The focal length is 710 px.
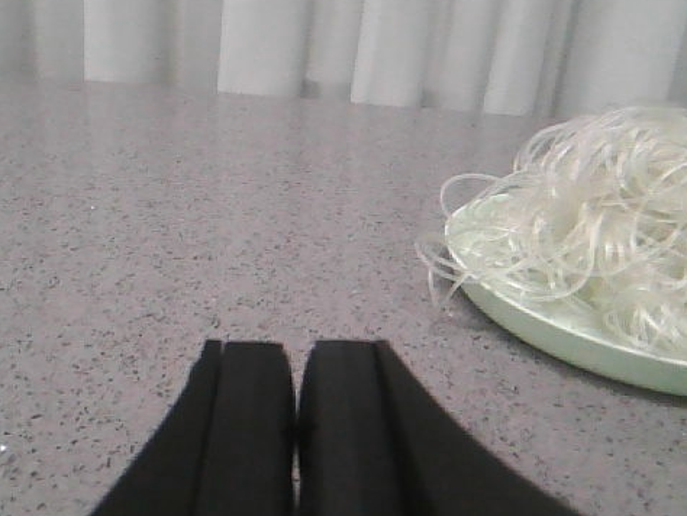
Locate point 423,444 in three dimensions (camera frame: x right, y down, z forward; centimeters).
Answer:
(0.9, 2.1, 8.4)

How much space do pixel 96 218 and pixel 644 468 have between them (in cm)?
28.6

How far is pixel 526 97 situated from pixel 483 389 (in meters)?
0.495

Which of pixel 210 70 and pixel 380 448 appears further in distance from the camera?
pixel 210 70

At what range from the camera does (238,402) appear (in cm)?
9.7

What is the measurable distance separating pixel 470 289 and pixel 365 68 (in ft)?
1.355

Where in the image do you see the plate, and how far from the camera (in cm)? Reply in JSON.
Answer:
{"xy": [590, 336], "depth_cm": 27.9}

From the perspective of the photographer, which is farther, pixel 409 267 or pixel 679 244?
pixel 409 267

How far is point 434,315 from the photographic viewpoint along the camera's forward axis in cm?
32.4

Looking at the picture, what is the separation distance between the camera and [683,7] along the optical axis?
0.667m

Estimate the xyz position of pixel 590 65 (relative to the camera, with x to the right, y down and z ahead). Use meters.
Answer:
(0.243, -0.190, 0.713)

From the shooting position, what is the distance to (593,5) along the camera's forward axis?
69.4cm

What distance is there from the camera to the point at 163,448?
84mm

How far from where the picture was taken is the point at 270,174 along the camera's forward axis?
0.477m

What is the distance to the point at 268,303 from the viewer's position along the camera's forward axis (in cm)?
31.7

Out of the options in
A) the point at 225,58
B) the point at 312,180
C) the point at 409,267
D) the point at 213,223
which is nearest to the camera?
the point at 409,267

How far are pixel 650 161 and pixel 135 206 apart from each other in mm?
267

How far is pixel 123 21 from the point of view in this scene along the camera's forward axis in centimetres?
66.8
